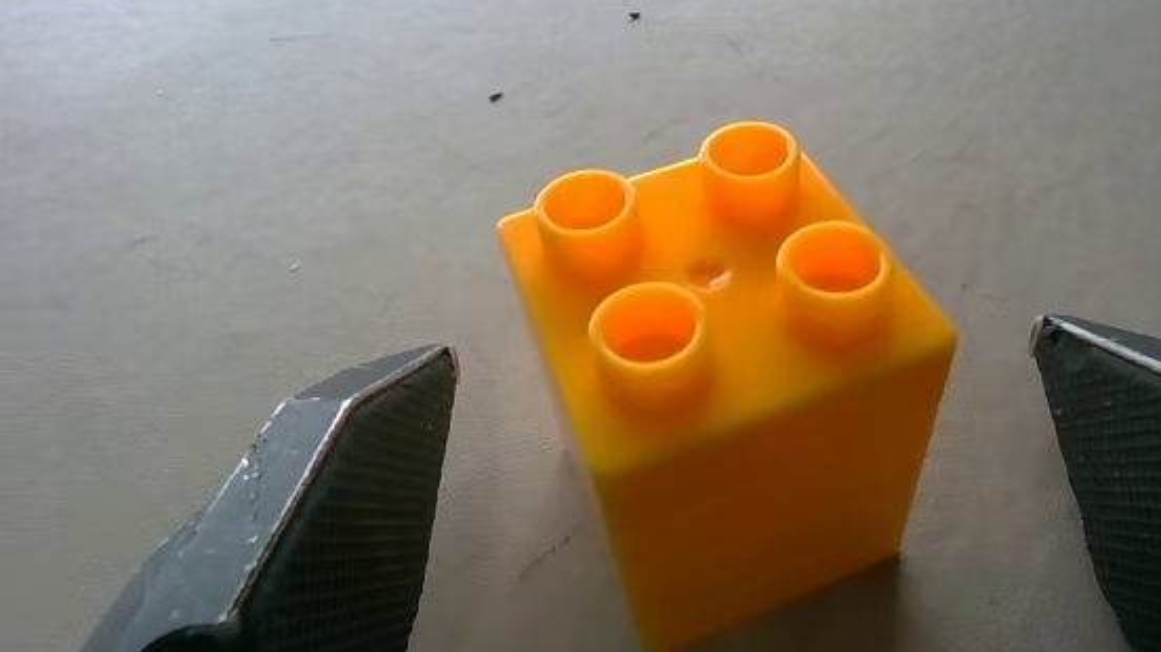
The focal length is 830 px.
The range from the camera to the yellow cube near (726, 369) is 7 centimeters.
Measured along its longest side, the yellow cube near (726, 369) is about 5 centimeters.
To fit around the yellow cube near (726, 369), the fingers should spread 4 centimeters.
